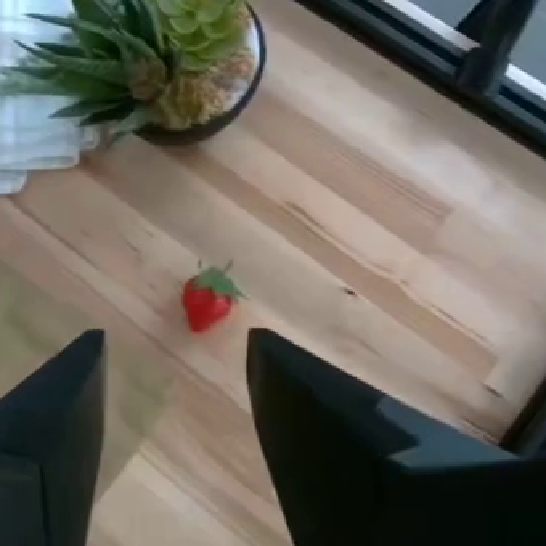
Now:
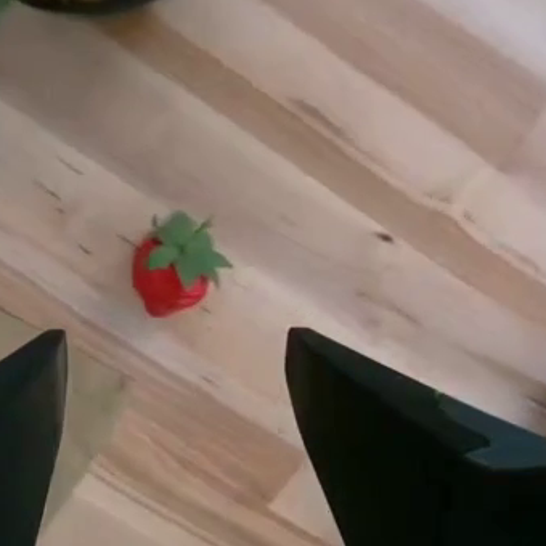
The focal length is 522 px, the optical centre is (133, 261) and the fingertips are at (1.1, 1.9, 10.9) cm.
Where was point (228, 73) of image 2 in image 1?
[246, 183]
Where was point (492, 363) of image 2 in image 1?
[435, 389]
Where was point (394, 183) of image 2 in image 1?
[353, 257]
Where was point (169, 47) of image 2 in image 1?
[210, 166]
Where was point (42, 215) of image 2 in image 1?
[126, 262]
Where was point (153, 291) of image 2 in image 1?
[193, 311]
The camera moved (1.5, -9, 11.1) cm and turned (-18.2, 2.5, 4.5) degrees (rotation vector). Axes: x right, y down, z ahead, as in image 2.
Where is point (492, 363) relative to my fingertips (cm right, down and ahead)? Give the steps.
Same point in image 1: (435, 389)
Lens distortion: small
Corrected for the turn = (435, 389) rotated by (18.2, -2.5, -4.5) degrees = (402, 198)
Parallax in y = 198 − 363 = -165 px
Pixels from centre = 198 − 261 = -63 px
Depth = (focal length × move down − pixels from centre × move ahead) / parallax = (522 × (-9) − (-63) × 11.1) / (-165) = (-4698 − (-699.3)) / (-165) = -3998.7 / (-165) = 24.2 cm
Right of the camera ≈ 16.8 cm
Down from the camera ≈ 4.8 cm
From the fingertips = (right, down, depth) − fingertips = (16.8, 4.8, 24.2) − (1.1, 1.9, 10.9) = (15.7, 2.9, 13.3) cm
Between the fingers? no
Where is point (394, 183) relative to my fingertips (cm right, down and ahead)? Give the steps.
Same point in image 1: (353, 257)
Lens distortion: small
Corrected for the turn = (353, 257) rotated by (18.2, -2.5, -4.5) degrees = (331, 69)
Parallax in y = 69 − 183 = -114 px
Pixels from centre = 69 − 261 = -192 px
Depth = (focal length × move down − pixels from centre × move ahead) / parallax = (522 × (-9) − (-192) × 11.1) / (-114) = (-4698 − (-2131.2)) / (-114) = -2566.8 / (-114) = 22.5 cm
Right of the camera = (x − centre x) × depth / focal length = (394 − 133) × 22.5 / 522 = 11.2 cm
Down from the camera = (y − centre y) × depth / focal length = (183 − 261) × 22.5 / 522 = -3.4 cm
From the fingertips = (right, down, depth) − fingertips = (11.2, -3.4, 22.5) − (1.1, 1.9, 10.9) = (10.1, -5.3, 11.6) cm
Between the fingers? no
